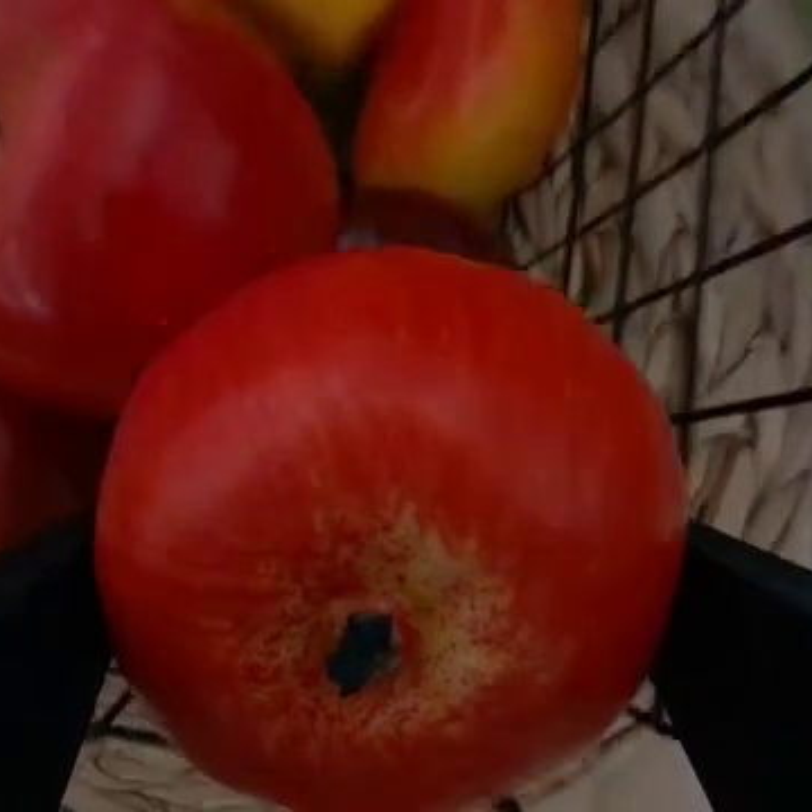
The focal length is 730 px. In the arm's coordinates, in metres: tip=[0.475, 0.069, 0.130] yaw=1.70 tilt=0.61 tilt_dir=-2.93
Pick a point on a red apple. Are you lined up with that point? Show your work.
Red apple: pixel (393, 524)
Where the gripper would land, going straight down: (383, 540)
Error right in the image ~ 0.000 m
Error up in the image ~ -0.001 m
Image right, in the arm's axes = (cos(yaw), sin(yaw)) = (cos(1.70), sin(1.70)) = (-0.129, 0.992)
Image up, in the arm's axes = (-sin(yaw), cos(yaw)) = (-0.992, -0.129)
Move = error right * image right + error up * image up = 0.000 * (-0.129, 0.992) + (-0.001) * (-0.992, -0.129) = (0.001, 0.000) m
New position = tip + move = (0.475, 0.069) + (0.001, 0.000) = (0.476, 0.069) m
Distance to move = sqrt(0.001**2 + 0.000**2) = 0.001 m
Lined up (within 0.02 m)? 0.001 < 0.02, so yes
